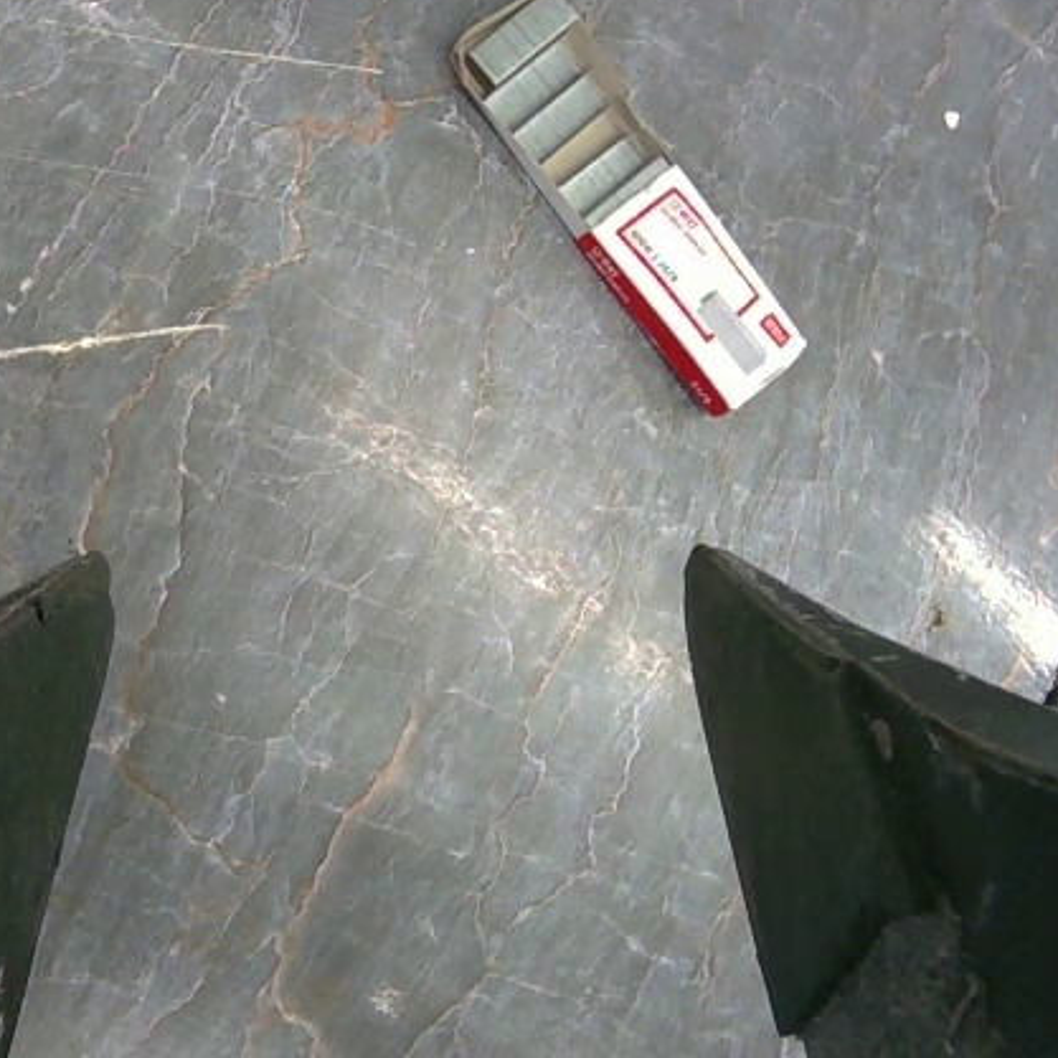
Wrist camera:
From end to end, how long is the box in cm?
13.4 cm
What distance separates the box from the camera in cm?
29.5 cm
